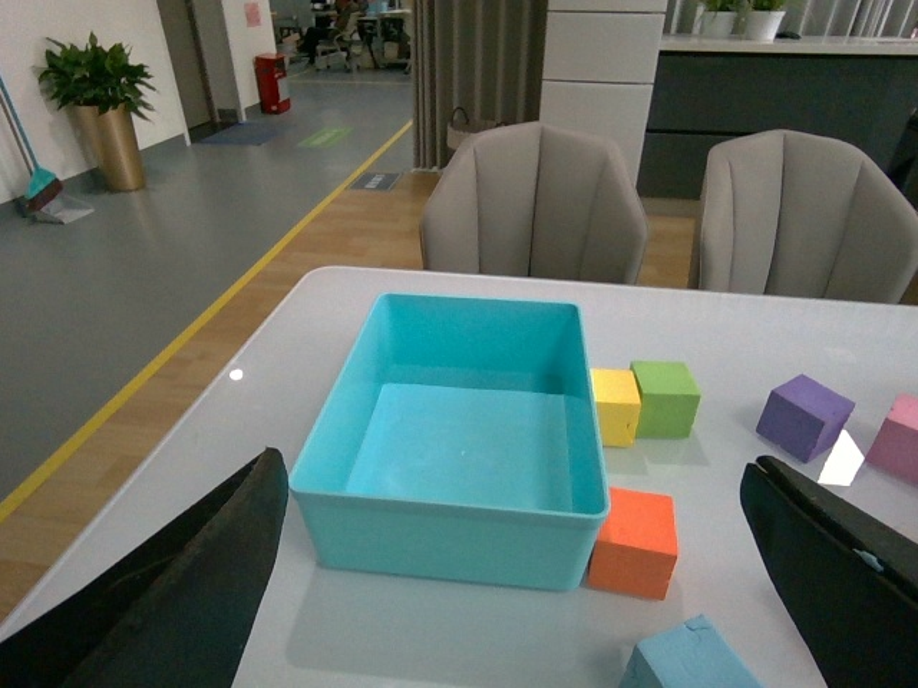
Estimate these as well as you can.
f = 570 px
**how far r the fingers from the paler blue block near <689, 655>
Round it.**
34 centimetres.

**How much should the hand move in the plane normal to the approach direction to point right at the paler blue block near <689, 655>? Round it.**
Right by 14 centimetres / down by 28 centimetres.

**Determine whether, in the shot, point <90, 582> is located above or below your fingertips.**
Below.

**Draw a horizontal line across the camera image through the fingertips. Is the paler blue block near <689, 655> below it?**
Yes.

